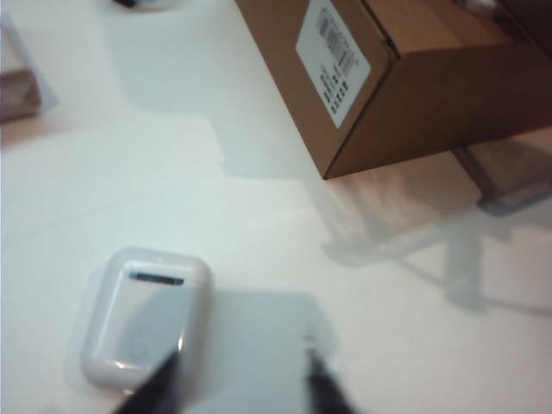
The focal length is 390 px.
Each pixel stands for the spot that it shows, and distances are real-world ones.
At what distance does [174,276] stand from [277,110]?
132 millimetres

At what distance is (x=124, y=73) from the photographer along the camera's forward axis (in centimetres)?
23.3

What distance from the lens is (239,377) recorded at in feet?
0.555

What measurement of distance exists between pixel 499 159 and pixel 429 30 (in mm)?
146

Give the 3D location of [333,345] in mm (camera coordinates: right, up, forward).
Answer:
(24, -65, 185)

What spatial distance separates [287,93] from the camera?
0.245 meters

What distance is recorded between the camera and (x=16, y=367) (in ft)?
0.501

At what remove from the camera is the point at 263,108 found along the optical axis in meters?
0.248

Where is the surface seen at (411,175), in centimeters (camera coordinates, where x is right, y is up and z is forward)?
(8.2, 2.1, 25.1)

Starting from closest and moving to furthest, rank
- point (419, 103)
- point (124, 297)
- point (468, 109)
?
point (124, 297), point (419, 103), point (468, 109)

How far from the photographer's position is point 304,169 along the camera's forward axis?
0.232 metres

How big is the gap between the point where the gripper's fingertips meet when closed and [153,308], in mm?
73

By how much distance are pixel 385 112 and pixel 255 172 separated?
0.078 meters

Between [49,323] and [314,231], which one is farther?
[314,231]

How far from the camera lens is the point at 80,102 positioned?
0.711ft

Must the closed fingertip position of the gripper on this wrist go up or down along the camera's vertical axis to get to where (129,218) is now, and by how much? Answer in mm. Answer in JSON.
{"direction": "up", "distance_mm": 33}

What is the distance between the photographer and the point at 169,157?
21.4 cm

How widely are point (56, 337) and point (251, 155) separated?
5.13 inches

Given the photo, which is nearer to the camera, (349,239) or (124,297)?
(124,297)

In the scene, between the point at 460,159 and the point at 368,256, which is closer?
the point at 368,256

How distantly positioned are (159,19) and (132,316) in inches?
7.95

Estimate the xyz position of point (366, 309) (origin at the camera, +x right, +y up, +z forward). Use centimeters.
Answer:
(4.2, -5.1, 19.8)

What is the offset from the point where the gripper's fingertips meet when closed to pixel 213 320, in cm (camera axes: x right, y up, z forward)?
(-2.2, -1.3, 8.3)

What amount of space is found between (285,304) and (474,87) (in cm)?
14.8

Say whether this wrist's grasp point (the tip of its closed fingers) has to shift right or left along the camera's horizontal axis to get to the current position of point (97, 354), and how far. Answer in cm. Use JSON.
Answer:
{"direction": "left", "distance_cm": 5.9}

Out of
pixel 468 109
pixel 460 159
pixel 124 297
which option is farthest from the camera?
pixel 460 159

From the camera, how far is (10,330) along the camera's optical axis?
15.8 cm
